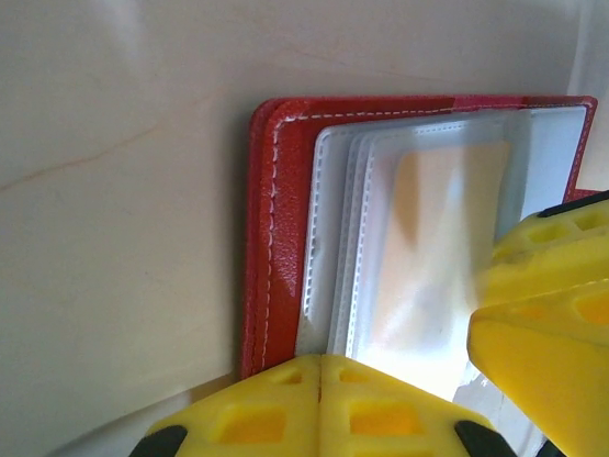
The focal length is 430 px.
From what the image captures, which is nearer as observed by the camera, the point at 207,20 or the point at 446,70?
the point at 207,20

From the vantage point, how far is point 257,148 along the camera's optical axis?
6.9cm

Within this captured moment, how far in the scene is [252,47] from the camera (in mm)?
67

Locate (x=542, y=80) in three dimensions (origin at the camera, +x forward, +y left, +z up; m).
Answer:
(0.143, -0.081, 0.050)

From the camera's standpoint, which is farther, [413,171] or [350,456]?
[413,171]

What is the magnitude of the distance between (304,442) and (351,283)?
0.123 feet

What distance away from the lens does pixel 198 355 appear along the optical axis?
3.12 inches

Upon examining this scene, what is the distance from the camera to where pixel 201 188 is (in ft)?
0.226

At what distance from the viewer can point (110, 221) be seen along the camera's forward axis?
61 mm

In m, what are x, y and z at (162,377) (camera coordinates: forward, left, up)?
(0.076, 0.024, -0.026)

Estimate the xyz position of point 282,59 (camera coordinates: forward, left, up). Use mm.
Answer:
(72, 4, 28)

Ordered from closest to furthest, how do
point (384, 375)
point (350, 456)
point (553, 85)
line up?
point (350, 456)
point (384, 375)
point (553, 85)

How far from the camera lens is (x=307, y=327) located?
88 millimetres

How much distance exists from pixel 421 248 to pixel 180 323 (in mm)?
60

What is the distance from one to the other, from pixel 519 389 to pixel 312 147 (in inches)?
2.88

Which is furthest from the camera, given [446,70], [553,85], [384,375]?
[553,85]

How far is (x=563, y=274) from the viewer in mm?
115

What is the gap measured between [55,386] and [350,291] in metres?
0.055

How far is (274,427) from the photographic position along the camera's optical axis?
73 mm

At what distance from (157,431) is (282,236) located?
0.036 metres

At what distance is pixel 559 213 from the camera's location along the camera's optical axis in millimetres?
129

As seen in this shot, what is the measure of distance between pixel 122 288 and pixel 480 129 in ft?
0.299

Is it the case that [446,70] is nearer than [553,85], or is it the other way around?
[446,70]
